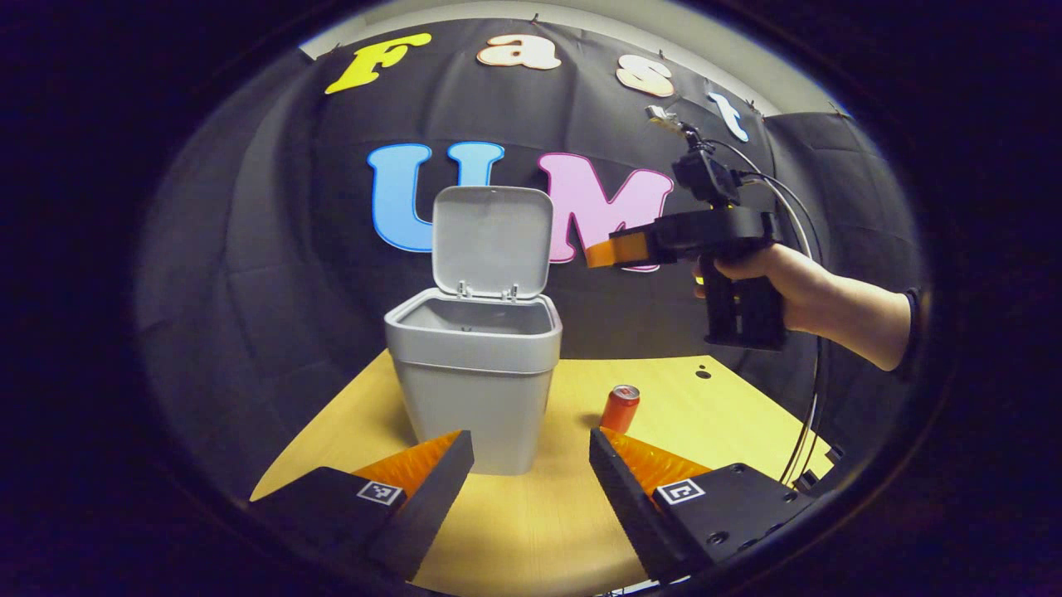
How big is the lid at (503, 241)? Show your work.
Actual size ≈ 18.8 cm
Edges: (432, 238), (550, 244)
Size in pixels = √((550 - 432)² + (244 - 238)²) = 118 px
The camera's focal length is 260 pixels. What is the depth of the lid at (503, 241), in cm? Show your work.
Distance from the camera = focal length × actual size / size in pixels = 260 × 18.8 / 118 = 41.4 cm
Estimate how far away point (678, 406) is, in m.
0.551
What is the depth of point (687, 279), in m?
0.673
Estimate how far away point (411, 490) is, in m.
0.074
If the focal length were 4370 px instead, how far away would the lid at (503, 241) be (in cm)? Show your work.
Distance from the camera = focal length × actual size / size in pixels = 4370 × 18.8 / 118 = 696.2 cm
